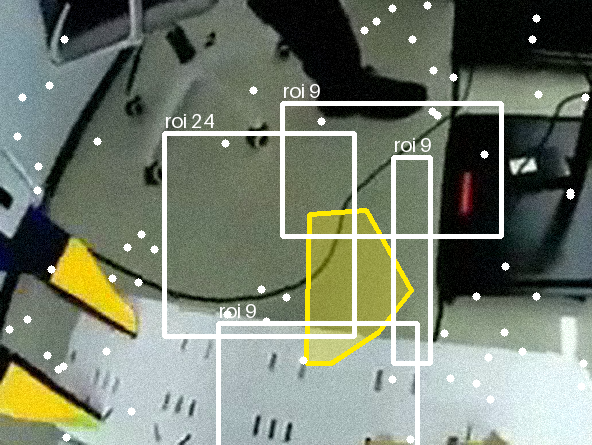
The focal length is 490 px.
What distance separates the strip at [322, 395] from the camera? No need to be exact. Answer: about 17 cm
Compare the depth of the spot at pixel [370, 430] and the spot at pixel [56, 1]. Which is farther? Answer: the spot at pixel [56, 1]
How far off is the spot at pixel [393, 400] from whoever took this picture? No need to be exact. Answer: about 16 cm
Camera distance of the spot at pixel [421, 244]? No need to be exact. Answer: about 101 cm
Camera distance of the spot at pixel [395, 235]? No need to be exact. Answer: about 104 cm
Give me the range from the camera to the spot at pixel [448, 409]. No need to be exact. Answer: about 15 cm
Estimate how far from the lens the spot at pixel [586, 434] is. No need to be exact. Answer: about 13 cm
